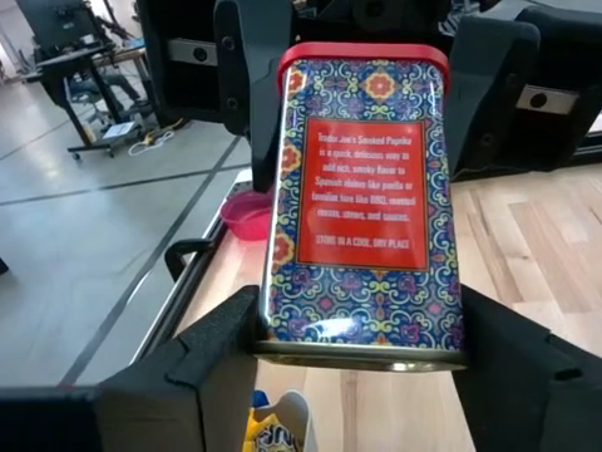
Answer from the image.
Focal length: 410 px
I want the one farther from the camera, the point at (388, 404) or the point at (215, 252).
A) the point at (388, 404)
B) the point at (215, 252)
B) the point at (215, 252)
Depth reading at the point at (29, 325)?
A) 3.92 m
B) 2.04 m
B) 2.04 m
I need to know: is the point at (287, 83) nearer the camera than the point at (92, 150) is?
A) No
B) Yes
B) Yes
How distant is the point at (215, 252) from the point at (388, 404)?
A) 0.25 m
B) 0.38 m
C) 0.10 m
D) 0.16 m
B) 0.38 m
